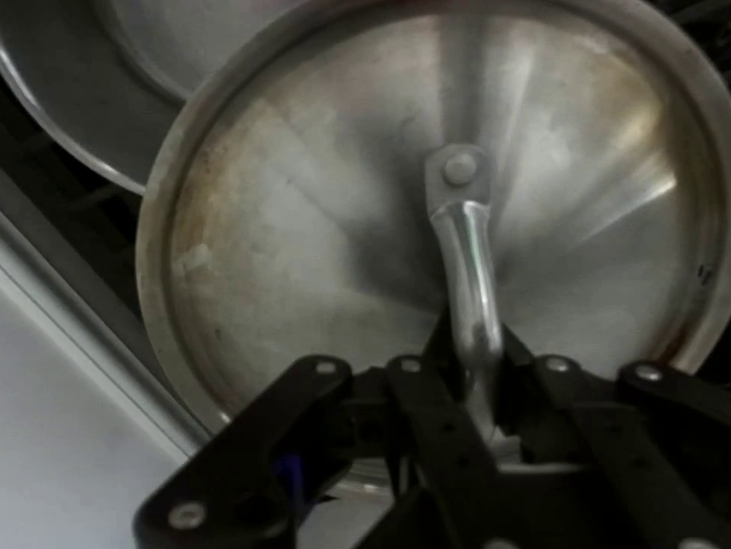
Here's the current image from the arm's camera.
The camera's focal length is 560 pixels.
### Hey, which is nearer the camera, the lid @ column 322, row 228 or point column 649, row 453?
Point column 649, row 453

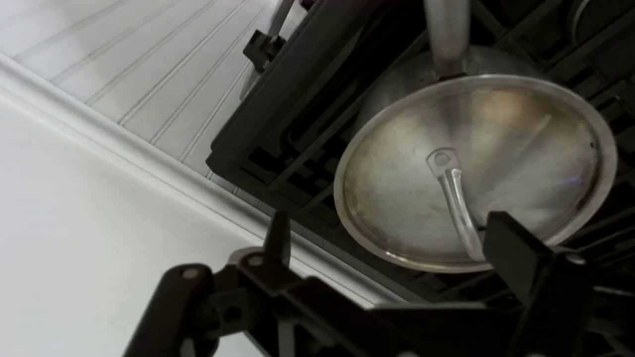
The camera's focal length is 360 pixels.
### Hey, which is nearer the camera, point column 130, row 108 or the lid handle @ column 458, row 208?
The lid handle @ column 458, row 208

